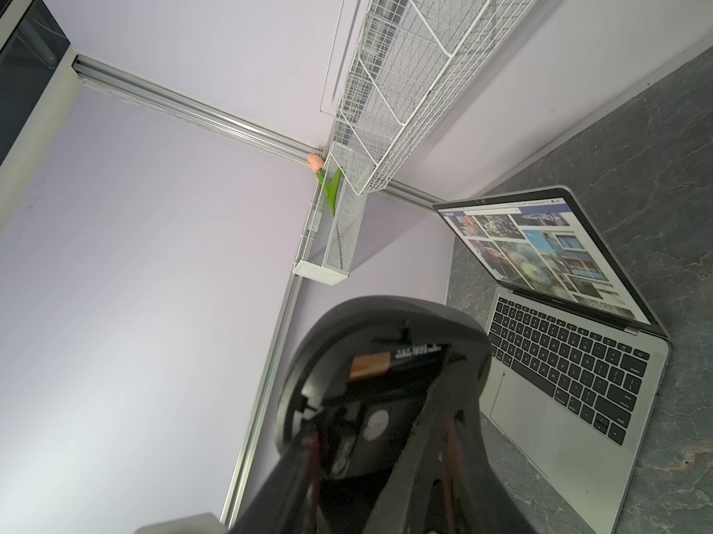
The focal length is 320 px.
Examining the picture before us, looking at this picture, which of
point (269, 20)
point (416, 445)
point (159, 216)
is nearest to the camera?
point (416, 445)

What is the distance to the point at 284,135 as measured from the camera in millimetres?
801

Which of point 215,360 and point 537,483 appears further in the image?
point 215,360

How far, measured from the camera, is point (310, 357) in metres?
0.092

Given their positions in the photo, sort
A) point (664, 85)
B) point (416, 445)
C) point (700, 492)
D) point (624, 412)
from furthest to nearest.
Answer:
point (664, 85), point (624, 412), point (700, 492), point (416, 445)

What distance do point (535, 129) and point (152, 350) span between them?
877 mm

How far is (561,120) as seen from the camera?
1.757ft

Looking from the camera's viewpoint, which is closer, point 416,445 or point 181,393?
point 416,445

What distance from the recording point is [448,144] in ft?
2.227

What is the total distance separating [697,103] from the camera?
34.2 centimetres

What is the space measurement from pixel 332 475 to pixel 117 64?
0.953m

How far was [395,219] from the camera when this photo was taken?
2.887 ft

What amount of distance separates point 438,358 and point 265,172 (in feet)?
2.648

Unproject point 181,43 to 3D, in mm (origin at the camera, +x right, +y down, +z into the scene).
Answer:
(-330, -398, 620)

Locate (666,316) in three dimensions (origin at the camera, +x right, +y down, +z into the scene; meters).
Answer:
(0.341, 0.051, 0.324)

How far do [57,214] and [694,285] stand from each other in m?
1.061

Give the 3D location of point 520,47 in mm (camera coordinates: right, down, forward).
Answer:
(244, -303, 446)

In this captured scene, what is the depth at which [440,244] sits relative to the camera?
0.892 metres

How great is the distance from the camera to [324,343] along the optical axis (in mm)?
93

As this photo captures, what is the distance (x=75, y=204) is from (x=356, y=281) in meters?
0.628

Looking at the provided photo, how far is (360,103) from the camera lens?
0.605 meters

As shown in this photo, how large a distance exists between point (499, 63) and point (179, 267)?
2.422 ft

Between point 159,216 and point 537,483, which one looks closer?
point 537,483
